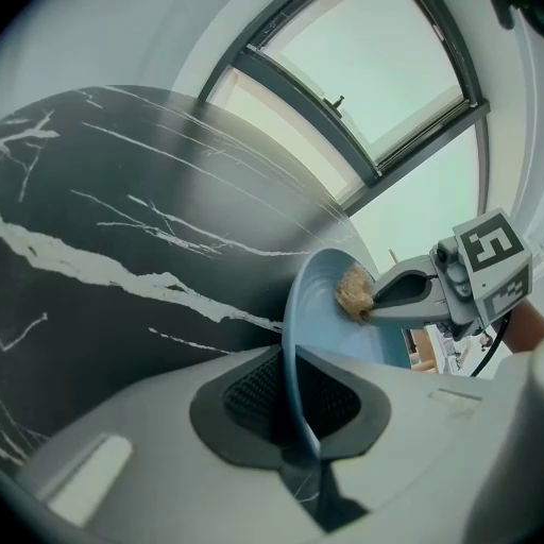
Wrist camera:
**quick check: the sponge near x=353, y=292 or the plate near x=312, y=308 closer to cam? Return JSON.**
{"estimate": "plate"}

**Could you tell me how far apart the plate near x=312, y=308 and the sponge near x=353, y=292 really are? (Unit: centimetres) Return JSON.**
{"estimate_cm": 6.3}

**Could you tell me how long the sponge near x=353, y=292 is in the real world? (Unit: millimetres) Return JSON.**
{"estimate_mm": 68}

